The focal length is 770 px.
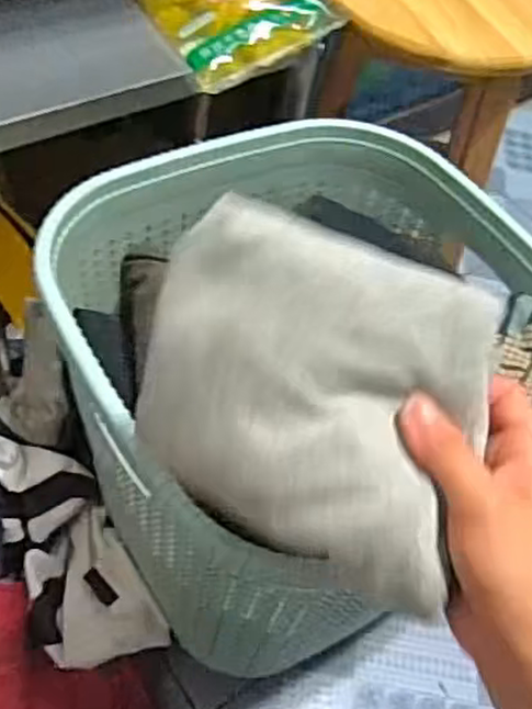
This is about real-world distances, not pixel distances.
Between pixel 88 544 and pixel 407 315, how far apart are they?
52.0cm

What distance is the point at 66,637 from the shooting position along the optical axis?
719 millimetres

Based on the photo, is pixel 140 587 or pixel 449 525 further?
pixel 140 587

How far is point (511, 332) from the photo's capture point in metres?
0.658

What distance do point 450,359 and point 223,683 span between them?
540mm

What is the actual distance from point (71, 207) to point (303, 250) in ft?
1.084

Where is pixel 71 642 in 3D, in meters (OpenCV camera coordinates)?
(-0.183, 0.271, 0.717)

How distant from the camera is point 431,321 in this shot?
1.071 ft

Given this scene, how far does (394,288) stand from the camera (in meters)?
0.331

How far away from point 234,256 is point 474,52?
48.2 cm

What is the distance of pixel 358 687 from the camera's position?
2.542 ft

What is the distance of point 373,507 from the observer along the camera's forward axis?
321 millimetres

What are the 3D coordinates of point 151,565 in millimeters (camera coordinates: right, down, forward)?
(-112, 208, 750)

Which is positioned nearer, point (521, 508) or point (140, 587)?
point (521, 508)

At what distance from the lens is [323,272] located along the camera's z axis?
1.115 ft

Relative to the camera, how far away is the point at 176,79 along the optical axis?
25.44 inches

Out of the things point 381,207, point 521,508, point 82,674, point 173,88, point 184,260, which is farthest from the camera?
point 381,207

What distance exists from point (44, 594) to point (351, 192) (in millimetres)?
500

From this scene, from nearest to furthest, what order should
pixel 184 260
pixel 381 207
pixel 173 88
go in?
pixel 184 260
pixel 173 88
pixel 381 207

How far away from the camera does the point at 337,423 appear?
33.5 centimetres

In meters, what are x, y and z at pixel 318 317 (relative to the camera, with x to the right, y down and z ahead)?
(0.023, -0.016, 0.337)

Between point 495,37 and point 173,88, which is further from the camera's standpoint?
point 495,37

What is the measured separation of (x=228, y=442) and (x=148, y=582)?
1.443ft
